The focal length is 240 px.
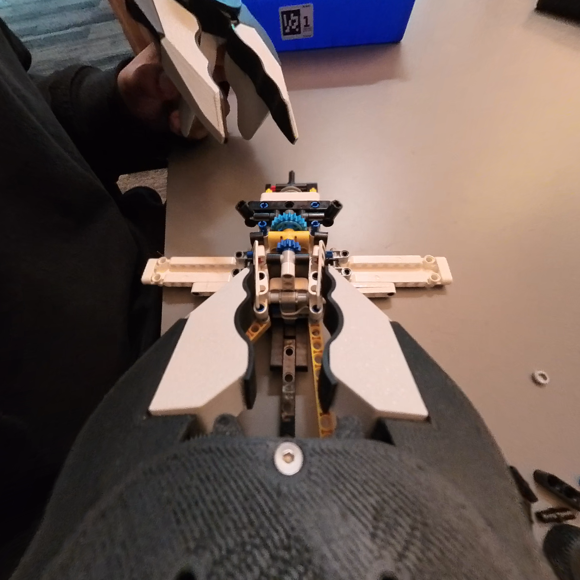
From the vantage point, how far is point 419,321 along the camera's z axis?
0.176 meters

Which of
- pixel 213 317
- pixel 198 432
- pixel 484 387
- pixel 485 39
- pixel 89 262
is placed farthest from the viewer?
pixel 485 39

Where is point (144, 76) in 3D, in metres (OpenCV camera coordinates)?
(-0.124, -0.182, 0.208)

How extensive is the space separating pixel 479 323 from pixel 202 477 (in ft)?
0.642

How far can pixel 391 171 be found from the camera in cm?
23.2

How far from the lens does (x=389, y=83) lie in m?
0.282

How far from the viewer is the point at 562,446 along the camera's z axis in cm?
14.1

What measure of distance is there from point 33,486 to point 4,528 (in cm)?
2.6

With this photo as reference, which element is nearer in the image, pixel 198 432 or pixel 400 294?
pixel 198 432

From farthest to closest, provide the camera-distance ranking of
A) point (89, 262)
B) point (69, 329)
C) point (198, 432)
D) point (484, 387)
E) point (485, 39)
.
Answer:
1. point (485, 39)
2. point (89, 262)
3. point (69, 329)
4. point (484, 387)
5. point (198, 432)

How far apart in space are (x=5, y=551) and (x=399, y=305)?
311mm

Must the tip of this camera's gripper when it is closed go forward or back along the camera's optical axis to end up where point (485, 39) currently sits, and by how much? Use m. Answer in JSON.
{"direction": "forward", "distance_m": 0.146}

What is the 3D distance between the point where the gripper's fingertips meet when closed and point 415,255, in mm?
111

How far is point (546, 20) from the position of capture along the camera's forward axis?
0.304 metres

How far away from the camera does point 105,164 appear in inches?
11.19

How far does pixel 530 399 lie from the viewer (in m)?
0.151

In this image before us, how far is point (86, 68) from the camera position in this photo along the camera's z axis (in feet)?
0.806

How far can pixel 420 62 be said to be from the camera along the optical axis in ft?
0.960

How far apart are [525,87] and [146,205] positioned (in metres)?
0.477

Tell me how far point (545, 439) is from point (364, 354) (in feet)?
0.514

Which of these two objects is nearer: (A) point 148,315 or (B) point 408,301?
(B) point 408,301

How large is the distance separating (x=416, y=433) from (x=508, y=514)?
1.8 centimetres

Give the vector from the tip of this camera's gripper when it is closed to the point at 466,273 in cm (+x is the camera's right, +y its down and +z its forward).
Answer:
(13.5, 0.2, 3.4)

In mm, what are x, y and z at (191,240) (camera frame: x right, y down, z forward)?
(-89, -44, 220)

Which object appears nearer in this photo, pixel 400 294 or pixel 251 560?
pixel 251 560

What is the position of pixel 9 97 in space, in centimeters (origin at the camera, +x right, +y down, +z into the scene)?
(-18.6, -12.8, 16.1)

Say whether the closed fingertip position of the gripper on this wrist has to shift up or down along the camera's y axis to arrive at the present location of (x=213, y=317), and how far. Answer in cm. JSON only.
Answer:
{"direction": "down", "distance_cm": 2.5}
